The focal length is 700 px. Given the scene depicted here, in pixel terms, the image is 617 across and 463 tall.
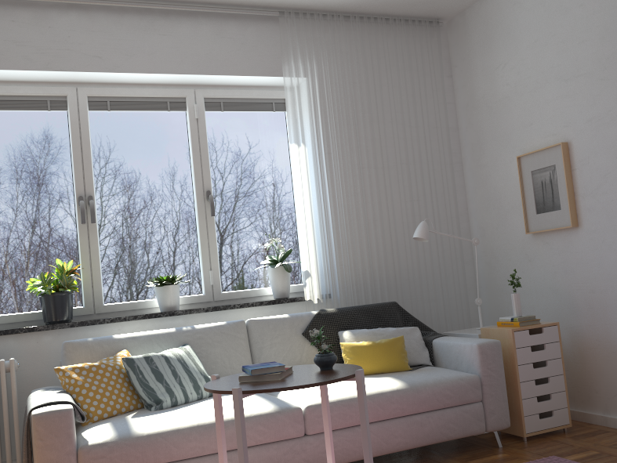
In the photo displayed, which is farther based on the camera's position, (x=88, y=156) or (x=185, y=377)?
(x=88, y=156)

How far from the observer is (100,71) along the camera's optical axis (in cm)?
434

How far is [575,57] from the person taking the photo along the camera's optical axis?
13.5 ft

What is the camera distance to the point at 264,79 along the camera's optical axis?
15.8 feet

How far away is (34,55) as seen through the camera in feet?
13.8

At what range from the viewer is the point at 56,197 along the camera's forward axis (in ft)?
14.4

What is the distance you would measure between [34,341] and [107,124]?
1456mm

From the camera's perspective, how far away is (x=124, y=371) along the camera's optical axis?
12.0ft

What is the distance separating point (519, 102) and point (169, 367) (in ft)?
9.26

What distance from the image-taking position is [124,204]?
4553mm

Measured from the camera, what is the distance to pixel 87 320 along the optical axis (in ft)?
13.5

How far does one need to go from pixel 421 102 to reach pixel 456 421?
7.86 feet

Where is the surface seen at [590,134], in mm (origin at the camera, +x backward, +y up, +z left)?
(-4053, 572, -1661)

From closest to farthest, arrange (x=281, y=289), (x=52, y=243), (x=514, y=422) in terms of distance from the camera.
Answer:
(x=514, y=422)
(x=52, y=243)
(x=281, y=289)

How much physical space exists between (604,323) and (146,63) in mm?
3228

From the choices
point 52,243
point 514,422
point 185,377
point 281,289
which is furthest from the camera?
point 281,289

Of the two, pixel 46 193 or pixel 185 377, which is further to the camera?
pixel 46 193

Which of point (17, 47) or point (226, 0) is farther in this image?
point (226, 0)

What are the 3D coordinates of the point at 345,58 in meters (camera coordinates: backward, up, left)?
(-4.88, 1.22, -0.26)

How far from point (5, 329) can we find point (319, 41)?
8.92 ft

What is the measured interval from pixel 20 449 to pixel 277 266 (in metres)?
1.83

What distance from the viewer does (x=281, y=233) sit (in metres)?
4.93

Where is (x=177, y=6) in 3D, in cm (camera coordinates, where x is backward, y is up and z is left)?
(-448, 144, 84)
